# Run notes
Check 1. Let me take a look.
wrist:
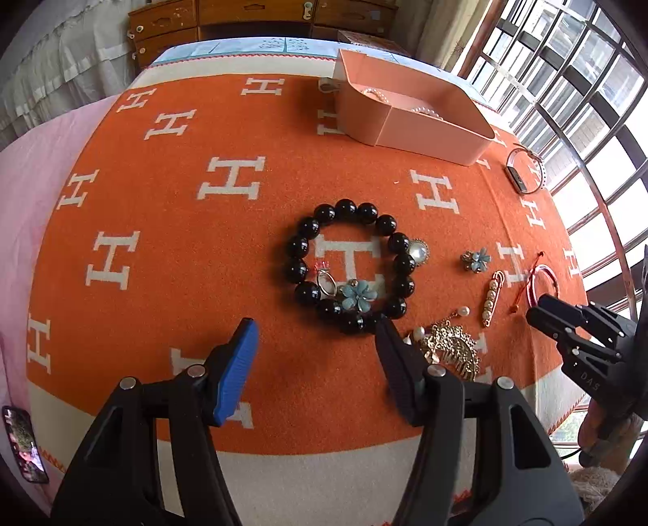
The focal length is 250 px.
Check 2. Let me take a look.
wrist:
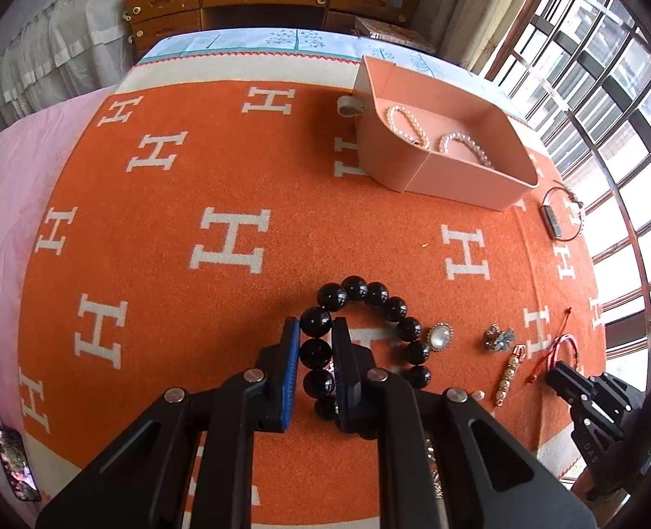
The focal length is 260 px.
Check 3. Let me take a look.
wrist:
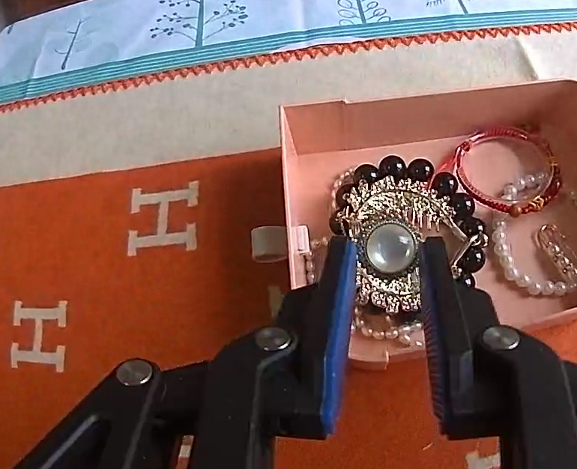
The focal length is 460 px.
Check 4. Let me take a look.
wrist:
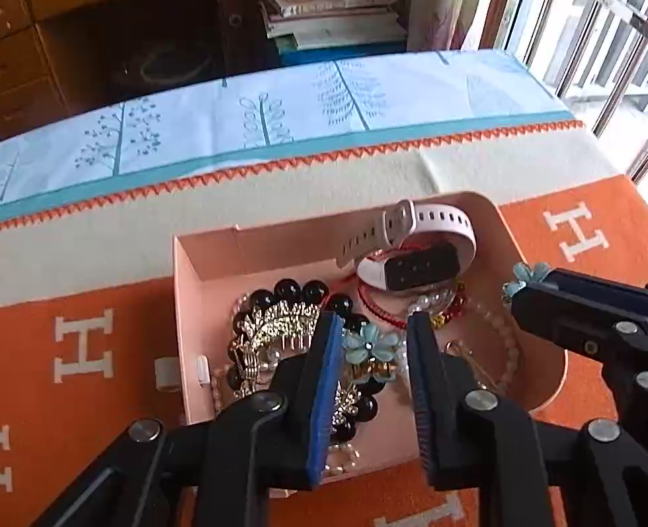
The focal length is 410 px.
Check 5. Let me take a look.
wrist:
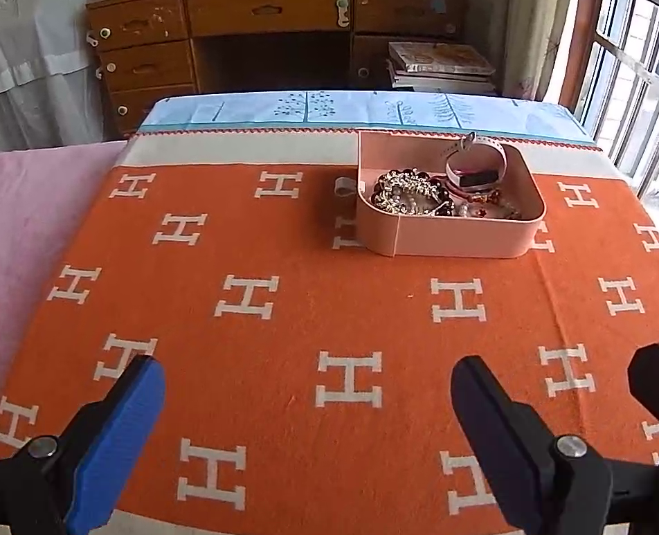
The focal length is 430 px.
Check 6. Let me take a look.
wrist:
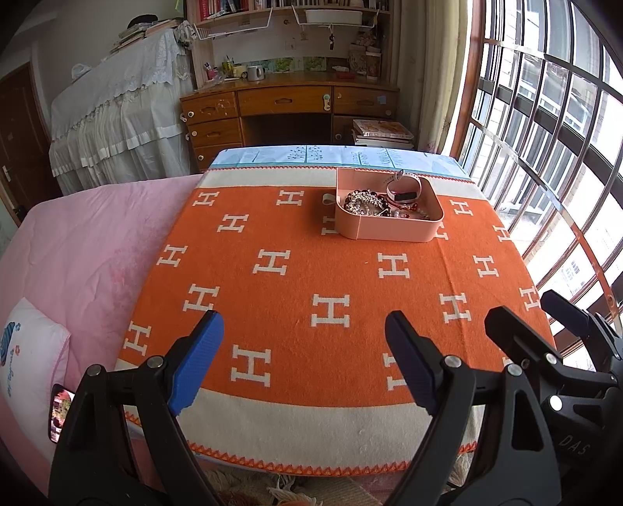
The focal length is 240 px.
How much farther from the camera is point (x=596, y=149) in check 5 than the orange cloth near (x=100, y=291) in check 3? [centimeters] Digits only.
24.8
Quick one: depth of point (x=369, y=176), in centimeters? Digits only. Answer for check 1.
19.7
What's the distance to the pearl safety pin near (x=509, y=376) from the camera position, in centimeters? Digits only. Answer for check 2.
15.2
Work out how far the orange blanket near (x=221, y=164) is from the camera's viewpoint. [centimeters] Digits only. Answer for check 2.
17.7
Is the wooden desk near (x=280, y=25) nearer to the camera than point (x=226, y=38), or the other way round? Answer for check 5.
wooden desk near (x=280, y=25)
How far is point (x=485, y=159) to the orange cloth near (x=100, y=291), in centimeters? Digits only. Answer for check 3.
24.4
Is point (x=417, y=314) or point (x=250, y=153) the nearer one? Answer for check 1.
point (x=417, y=314)
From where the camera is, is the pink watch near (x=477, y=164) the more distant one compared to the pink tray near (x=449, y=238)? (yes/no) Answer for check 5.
Yes
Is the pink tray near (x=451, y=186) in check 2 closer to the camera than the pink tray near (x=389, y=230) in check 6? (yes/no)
Yes
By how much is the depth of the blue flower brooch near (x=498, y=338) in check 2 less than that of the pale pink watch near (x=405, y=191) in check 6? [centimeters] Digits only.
27.6
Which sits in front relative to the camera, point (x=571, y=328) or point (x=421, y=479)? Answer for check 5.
point (x=421, y=479)
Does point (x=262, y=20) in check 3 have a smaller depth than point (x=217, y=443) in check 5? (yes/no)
No
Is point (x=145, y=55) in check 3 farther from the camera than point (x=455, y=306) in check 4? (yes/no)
Yes
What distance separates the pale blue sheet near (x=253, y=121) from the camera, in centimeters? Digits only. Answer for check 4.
32.2
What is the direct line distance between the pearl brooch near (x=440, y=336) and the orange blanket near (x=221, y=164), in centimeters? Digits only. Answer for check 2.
19.7
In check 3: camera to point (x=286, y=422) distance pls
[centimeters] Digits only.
7.6
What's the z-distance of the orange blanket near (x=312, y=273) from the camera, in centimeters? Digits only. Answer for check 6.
32.6
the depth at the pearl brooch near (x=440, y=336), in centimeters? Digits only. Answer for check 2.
15.6
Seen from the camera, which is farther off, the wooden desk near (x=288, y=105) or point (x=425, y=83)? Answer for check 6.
wooden desk near (x=288, y=105)
